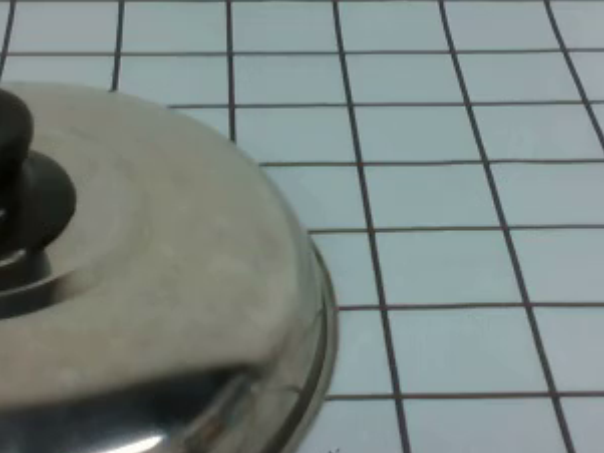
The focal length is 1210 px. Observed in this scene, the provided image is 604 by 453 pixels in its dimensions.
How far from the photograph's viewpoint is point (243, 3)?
0.561 metres

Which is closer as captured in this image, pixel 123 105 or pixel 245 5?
pixel 123 105

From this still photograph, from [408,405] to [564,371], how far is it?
56 millimetres

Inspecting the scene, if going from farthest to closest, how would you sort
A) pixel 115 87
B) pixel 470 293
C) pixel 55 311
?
pixel 115 87
pixel 470 293
pixel 55 311

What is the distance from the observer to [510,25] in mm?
561

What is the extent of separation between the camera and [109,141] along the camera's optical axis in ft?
1.339

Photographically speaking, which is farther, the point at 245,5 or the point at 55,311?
the point at 245,5

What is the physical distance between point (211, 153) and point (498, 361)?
121 millimetres

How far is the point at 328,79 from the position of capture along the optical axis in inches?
20.51

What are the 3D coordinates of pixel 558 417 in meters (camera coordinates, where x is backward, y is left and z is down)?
(-0.390, -0.082, 0.061)

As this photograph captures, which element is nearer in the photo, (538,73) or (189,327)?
(189,327)

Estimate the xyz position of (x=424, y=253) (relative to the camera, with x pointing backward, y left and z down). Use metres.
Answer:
(-0.443, -0.044, 0.010)

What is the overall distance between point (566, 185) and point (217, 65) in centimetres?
15.6

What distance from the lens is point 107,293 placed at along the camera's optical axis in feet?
1.137

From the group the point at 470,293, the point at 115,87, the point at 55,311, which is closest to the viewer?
the point at 55,311

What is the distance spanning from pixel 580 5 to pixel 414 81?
0.105m

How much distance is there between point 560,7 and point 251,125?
0.564 ft

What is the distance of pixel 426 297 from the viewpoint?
0.426 metres

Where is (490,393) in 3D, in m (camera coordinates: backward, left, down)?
(-0.396, -0.061, 0.054)

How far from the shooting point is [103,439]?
31.9cm

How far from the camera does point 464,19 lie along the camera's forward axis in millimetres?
561

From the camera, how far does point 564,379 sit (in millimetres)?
402

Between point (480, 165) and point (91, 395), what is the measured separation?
0.216 m
